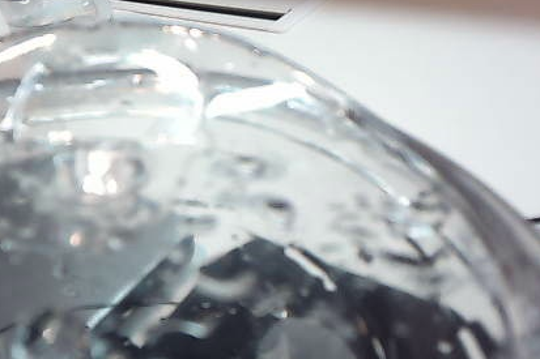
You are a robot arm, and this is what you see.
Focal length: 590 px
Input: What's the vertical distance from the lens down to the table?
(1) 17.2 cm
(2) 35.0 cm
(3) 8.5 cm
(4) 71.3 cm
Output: 1
